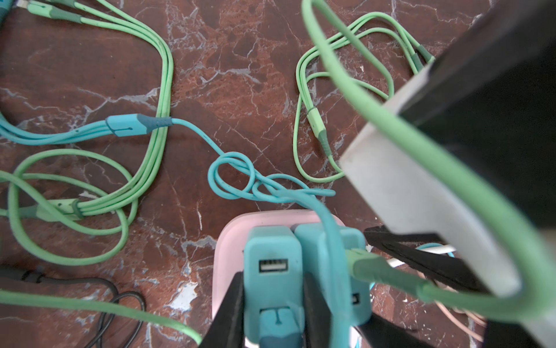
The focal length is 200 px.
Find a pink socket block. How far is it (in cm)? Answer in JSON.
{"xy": [232, 239], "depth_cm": 12.7}
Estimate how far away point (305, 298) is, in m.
0.079
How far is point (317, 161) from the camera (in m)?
0.180
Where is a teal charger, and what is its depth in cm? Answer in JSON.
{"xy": [273, 259], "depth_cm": 8.4}
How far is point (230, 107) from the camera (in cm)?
17.2
